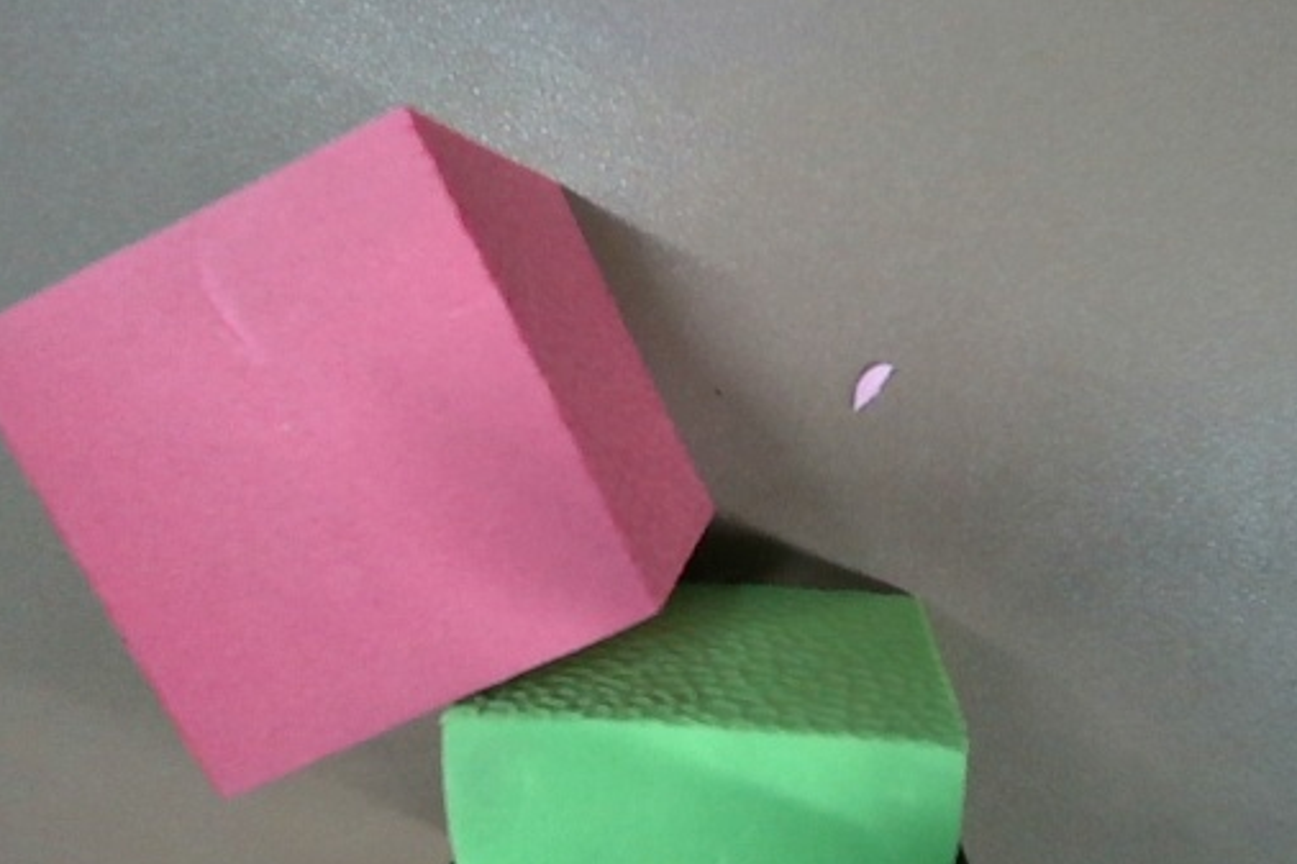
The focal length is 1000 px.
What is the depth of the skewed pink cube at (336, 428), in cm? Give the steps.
Physical size ≈ 5.8 cm
Opposite edges: (220, 201), (472, 691)
Size in the image = √((472 - 220)² + (691 - 201)²) = 551 px
Depth = focal length · physical size / size in the image = 1000 · 5.8 / 551 = 10.5 cm
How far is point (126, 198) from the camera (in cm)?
16.2
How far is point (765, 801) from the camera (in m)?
0.111
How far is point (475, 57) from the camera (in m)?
0.156
